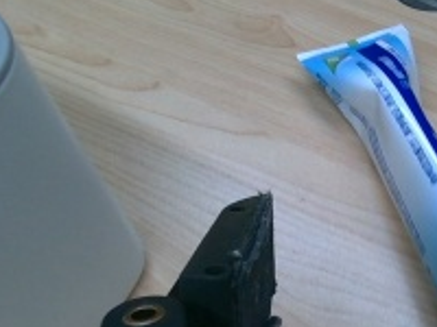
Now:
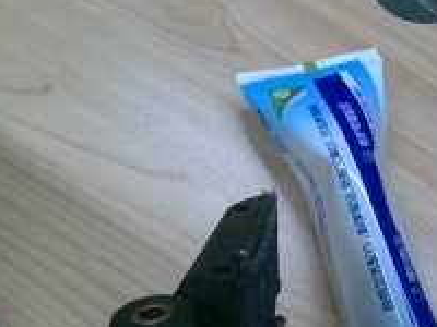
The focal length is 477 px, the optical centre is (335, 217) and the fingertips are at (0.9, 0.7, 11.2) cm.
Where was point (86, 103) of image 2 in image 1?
[185, 92]
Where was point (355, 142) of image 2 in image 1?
[395, 78]
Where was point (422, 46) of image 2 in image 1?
out of view
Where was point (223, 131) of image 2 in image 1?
[289, 100]
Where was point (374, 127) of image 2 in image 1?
[408, 70]
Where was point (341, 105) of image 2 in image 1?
[381, 58]
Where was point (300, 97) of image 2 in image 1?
[348, 59]
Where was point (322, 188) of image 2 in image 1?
[373, 121]
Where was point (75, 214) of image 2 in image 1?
[186, 166]
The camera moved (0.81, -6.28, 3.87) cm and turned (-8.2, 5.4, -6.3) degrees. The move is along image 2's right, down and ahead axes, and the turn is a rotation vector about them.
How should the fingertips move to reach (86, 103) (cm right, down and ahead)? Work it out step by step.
Same point in image 1: (185, 92)
Lens distortion: small
Without the rotation = (185, 92) rotated by (8.2, -5.4, 6.3) degrees = (144, -10)
Disparity in y = -10 − 103 = -113 px
Pixels from centre = -10 − 217 = -227 px
Depth = (focal length × move down − pixels from centre × move ahead) ÷ disparity = (477 × (-6.28) − (-227) × 3.87) ÷ (-113) = (-2995.56 − (-878.49)) ÷ (-113) = -2117.07 ÷ (-113) = 18.7 cm
Right of the camera = (x − centre x) × depth ÷ focal length = (86 − 335) × 18.7 ÷ 477 = -9.8 cm
Down from the camera = (y − centre y) × depth ÷ focal length = (103 − 217) × 18.7 ÷ 477 = -4.5 cm
Offset = (right, down, depth) − fingertips = (-9.8, -4.5, 18.7) − (0.9, 0.7, 11.2) = (-10.7, -5.2, 7.5) cm
Would closing now pinch that exact spot? no
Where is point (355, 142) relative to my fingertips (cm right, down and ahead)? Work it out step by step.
Same point in image 1: (395, 78)
Lens distortion: small
Without the rotation = (395, 78) rotated by (8.2, -5.4, 6.3) degrees = (371, 7)
Disparity in y = 7 − 142 = -135 px
Pixels from centre = 7 − 217 = -210 px
Depth = (focal length × move down − pixels from centre × move ahead) ÷ disparity = (477 × (-6.28) − (-210) × 3.87) ÷ (-135) = (-2995.56 − (-812.7)) ÷ (-135) = -2182.86 ÷ (-135) = 16.2 cm
Right of the camera = (x − centre x) × depth ÷ focal length = (355 − 335) × 16.2 ÷ 477 = 0.7 cm
Down from the camera = (y − centre y) × depth ÷ focal length = (142 − 217) × 16.2 ÷ 477 = -2.5 cm
Offset = (right, down, depth) − fingertips = (0.7, -2.5, 16.2) − (0.9, 0.7, 11.2) = (-0.2, -3.2, 5.0) cm
Would closing now pinch that exact spot? no
